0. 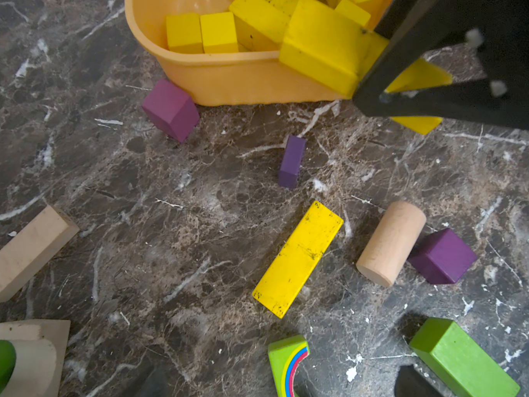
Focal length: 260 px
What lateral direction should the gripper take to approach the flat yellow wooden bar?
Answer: right
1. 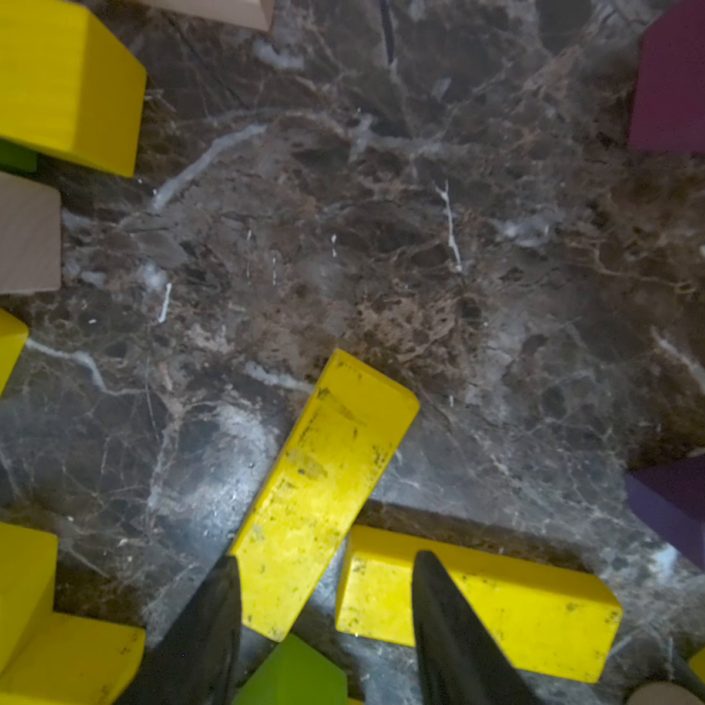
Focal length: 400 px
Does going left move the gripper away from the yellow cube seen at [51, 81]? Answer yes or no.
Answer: no
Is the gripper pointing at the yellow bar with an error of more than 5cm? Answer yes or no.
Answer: no
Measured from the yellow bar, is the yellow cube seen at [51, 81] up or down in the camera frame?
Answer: up
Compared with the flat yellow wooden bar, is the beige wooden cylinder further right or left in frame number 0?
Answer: right
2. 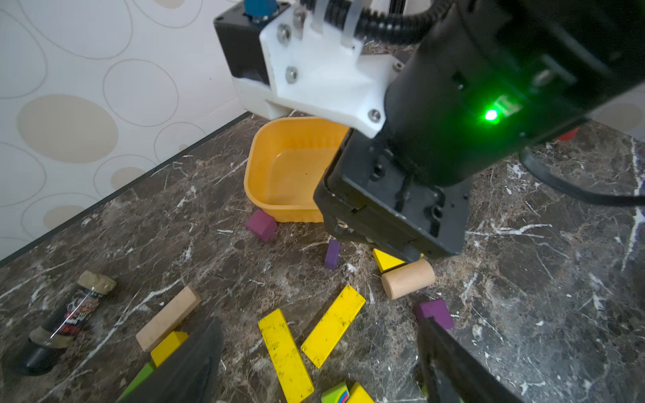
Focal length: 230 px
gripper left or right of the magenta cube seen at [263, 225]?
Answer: right
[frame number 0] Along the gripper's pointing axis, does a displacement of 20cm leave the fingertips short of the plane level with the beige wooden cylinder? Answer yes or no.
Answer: no
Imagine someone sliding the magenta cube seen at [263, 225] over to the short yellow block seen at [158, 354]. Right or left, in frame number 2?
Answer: left
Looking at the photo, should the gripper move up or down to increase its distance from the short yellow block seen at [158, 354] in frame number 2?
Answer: up
